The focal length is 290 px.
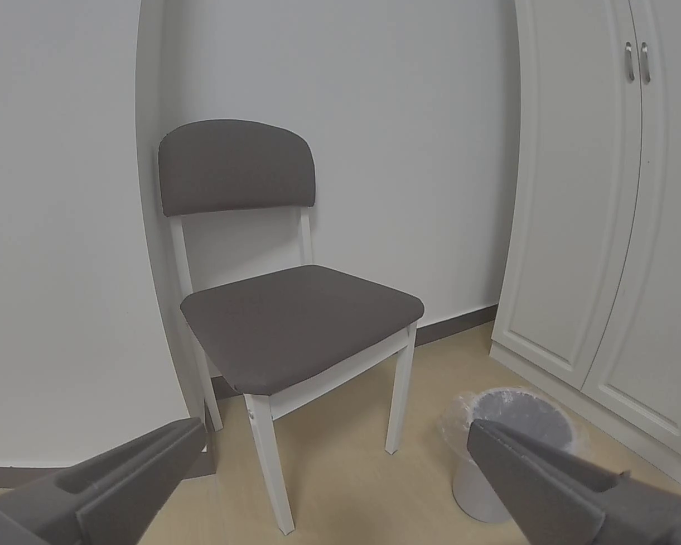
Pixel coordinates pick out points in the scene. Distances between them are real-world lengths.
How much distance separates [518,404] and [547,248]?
52.5cm

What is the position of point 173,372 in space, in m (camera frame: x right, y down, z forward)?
(-0.323, 0.193, 0.491)

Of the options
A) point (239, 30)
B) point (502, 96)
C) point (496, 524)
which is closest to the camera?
point (496, 524)

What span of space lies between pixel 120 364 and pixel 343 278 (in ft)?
1.651

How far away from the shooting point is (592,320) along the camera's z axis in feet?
2.256

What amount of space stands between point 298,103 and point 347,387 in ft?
2.939

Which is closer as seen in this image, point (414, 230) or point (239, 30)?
point (239, 30)

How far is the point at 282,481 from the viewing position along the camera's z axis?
1.349 feet

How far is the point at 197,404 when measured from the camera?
628mm

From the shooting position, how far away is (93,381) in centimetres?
42.1

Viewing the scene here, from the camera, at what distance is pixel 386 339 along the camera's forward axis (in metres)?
0.507

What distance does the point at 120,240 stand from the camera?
39.6 cm

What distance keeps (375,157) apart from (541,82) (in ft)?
2.000

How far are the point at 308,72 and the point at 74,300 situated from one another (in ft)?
2.523

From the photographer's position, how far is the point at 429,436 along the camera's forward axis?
0.722 meters

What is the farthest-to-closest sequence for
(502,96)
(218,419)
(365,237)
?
(502,96)
(365,237)
(218,419)

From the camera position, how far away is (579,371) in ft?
2.382

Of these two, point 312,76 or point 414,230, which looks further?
point 414,230

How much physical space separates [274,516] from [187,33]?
1.150 m

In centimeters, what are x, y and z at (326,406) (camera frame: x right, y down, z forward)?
(-4.3, 42.1, 85.2)

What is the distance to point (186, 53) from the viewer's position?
55.5 cm

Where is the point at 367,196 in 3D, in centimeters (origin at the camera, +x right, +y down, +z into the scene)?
(8.4, -23.7, 88.8)

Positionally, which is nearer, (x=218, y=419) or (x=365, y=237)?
(x=218, y=419)
